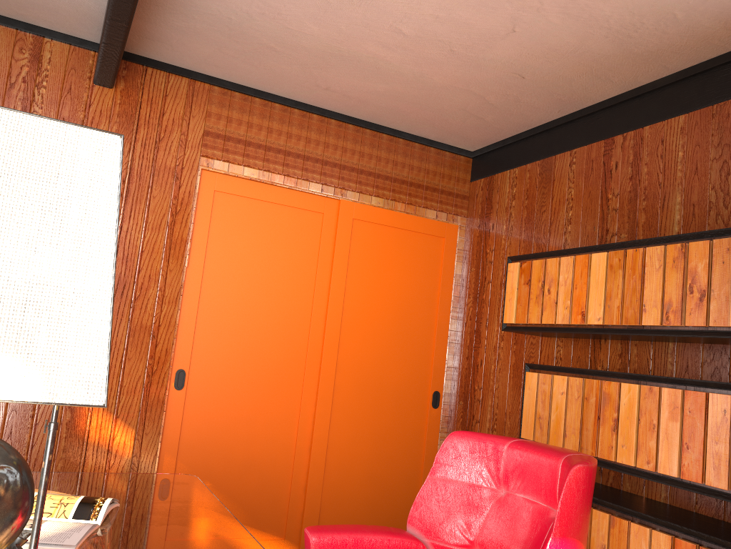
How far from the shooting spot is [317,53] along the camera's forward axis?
308cm

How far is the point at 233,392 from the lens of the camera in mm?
3511

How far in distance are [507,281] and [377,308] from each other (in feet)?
3.09

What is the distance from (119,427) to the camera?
10.5ft

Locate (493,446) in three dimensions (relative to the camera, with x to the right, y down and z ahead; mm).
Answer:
(401, 537, 1982)

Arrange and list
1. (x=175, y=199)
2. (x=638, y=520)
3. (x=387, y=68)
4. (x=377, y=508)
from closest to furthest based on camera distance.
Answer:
(x=638, y=520) → (x=387, y=68) → (x=175, y=199) → (x=377, y=508)

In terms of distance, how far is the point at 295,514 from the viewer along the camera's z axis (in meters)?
3.62

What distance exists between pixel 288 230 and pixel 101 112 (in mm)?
1162

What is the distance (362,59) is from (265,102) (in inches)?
30.9

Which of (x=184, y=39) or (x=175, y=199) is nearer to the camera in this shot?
(x=184, y=39)

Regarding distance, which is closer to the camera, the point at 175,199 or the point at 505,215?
the point at 175,199

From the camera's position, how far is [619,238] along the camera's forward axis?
3.05 metres

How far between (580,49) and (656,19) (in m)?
0.35

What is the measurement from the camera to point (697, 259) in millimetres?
2306

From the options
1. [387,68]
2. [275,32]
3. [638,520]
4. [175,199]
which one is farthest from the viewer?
[175,199]

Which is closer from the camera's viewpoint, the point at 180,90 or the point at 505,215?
the point at 180,90

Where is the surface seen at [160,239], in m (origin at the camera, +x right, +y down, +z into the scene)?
(-1.08, -0.18, 3.33)

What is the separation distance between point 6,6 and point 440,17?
202 centimetres

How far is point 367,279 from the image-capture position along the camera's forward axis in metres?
3.89

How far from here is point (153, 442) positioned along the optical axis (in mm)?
3255

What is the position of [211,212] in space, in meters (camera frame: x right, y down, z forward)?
(-0.85, -0.34, 3.52)

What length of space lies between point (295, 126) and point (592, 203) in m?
1.72

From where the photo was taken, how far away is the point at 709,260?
2.27 m
